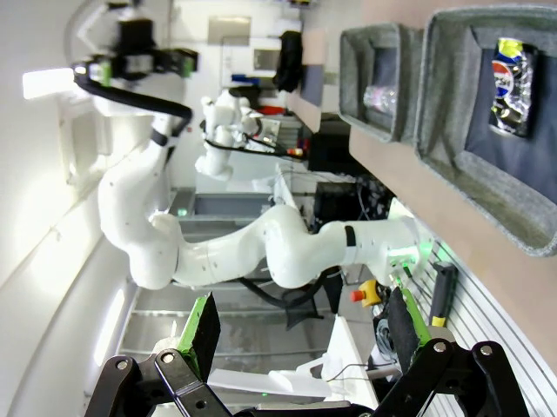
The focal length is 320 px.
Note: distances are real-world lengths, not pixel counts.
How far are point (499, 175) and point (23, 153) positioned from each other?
238.9 cm

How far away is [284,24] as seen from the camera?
5.034 m

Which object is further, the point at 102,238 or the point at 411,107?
the point at 102,238

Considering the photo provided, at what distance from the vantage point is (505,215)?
0.959ft

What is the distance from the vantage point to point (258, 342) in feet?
10.377

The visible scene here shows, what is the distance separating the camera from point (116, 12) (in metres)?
0.343

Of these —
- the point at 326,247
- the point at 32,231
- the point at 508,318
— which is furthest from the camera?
the point at 32,231

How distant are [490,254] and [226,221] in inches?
189.42

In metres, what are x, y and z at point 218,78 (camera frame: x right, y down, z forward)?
(-1.071, -2.472, 5.344)

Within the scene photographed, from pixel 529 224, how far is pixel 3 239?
224.7 centimetres

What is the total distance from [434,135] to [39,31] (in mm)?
2641

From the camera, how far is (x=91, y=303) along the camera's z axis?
99.84 inches

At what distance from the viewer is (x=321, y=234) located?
76.5 cm

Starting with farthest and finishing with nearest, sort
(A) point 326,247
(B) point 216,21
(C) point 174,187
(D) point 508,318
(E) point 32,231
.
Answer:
1. (C) point 174,187
2. (B) point 216,21
3. (E) point 32,231
4. (A) point 326,247
5. (D) point 508,318

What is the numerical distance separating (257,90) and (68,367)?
5203 mm

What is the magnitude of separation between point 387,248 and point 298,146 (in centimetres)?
136.3

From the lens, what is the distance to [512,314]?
31.0 cm

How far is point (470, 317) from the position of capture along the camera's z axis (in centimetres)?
56.3

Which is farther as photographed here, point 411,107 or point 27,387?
point 27,387

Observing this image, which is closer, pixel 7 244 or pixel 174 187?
pixel 7 244

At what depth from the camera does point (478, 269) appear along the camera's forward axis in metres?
0.387

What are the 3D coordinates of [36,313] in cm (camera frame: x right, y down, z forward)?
(-164.3, 66.3, 164.7)

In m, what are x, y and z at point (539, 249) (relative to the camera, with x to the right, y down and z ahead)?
(0.224, 0.029, 0.207)
